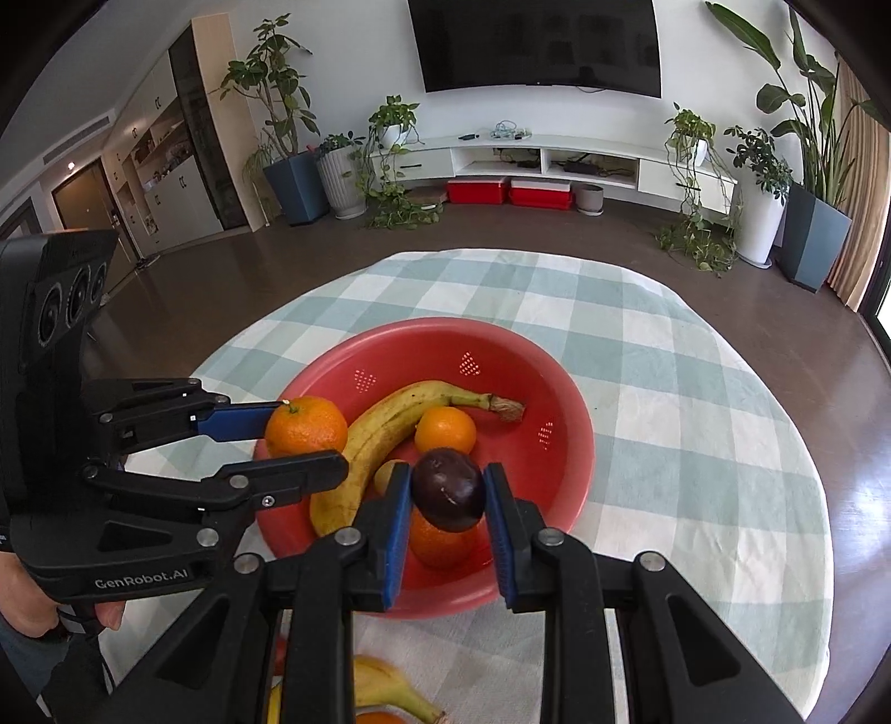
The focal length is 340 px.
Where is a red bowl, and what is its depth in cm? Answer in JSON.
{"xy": [546, 453], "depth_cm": 19.2}
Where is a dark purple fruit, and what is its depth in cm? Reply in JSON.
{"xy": [446, 481], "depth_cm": 10.8}
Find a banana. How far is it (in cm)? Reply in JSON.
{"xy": [388, 421], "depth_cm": 22.5}
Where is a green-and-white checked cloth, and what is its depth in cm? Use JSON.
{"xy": [706, 476], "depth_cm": 18.4}
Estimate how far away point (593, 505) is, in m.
0.19
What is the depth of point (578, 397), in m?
0.18
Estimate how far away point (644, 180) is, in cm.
122.1
